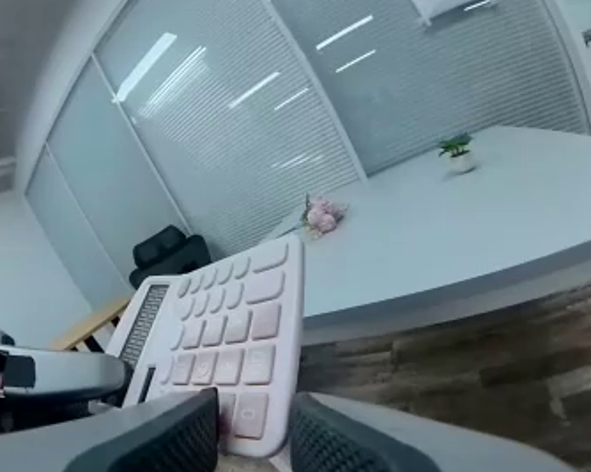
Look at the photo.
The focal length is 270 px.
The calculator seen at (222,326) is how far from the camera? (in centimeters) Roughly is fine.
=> 12
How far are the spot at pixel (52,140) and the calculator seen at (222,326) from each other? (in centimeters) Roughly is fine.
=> 297
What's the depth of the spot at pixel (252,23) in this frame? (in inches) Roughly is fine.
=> 45
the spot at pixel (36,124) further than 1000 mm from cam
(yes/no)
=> yes
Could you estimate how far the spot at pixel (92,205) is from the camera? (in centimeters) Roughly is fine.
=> 196
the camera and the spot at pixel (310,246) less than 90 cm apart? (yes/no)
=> yes
